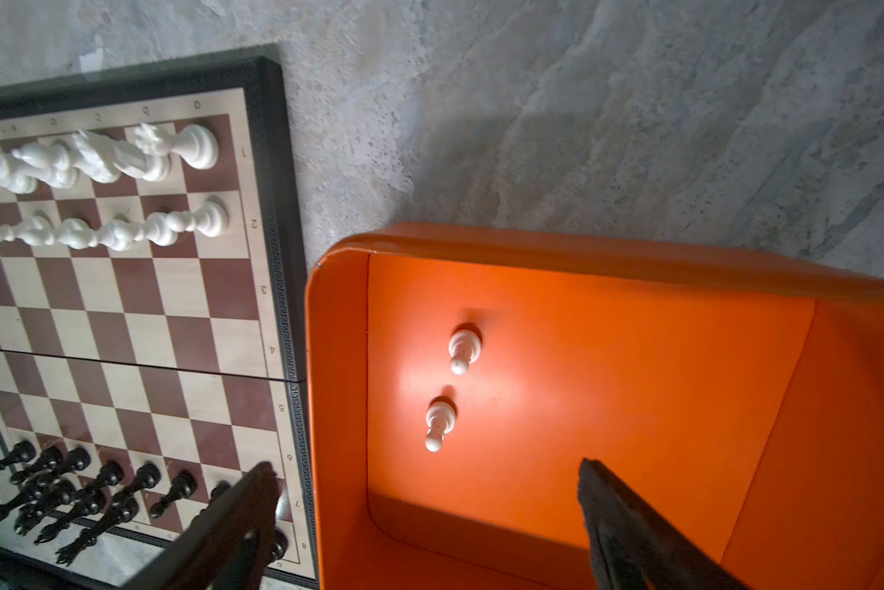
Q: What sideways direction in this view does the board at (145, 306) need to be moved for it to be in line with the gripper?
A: Right.
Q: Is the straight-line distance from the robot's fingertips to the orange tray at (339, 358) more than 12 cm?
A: No.
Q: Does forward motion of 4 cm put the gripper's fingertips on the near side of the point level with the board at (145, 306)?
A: Yes.
